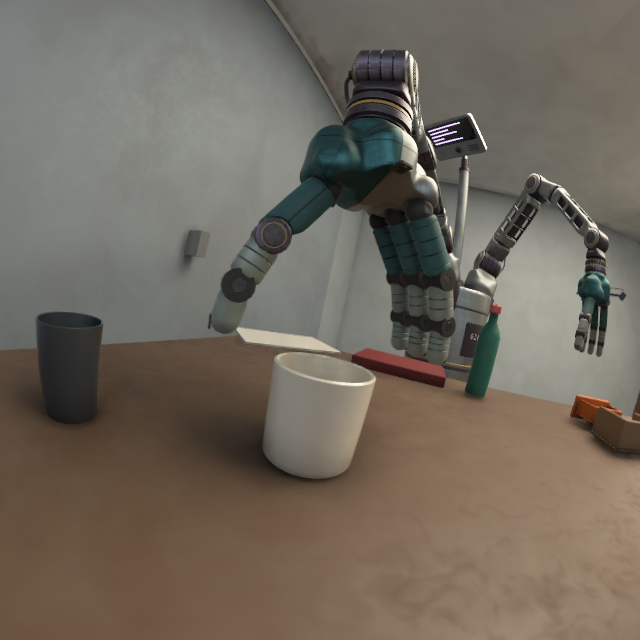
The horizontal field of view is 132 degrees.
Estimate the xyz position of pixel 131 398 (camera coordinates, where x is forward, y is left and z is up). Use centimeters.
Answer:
(25.5, 21.2, -8.8)

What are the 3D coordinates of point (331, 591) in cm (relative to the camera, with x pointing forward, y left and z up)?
(9.8, -0.6, -14.5)

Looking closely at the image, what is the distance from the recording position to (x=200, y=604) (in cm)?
7.3

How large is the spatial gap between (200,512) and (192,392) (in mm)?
205

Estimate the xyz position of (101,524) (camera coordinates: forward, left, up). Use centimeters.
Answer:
(9.4, 12.6, -11.8)

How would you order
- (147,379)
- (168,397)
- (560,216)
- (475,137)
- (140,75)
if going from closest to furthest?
(168,397), (147,379), (140,75), (475,137), (560,216)

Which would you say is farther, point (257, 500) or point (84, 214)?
point (84, 214)

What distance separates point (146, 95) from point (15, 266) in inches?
27.09

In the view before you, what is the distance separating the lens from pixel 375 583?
0.105m

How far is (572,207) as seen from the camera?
2.121 ft

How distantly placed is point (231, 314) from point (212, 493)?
14.9 cm

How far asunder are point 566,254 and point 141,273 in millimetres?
3897

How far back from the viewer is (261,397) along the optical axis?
36.6 cm

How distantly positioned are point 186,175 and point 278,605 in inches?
46.74

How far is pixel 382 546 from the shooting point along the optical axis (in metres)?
0.137

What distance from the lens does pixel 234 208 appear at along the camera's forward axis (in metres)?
1.207

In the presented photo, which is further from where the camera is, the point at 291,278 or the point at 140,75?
the point at 291,278

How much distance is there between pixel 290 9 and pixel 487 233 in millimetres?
2910

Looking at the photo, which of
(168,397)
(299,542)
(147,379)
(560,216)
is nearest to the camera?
(299,542)

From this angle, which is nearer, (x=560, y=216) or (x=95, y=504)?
(x=95, y=504)

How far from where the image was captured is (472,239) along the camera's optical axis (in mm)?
2782

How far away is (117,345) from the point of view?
0.406m

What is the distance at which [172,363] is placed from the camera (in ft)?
1.329
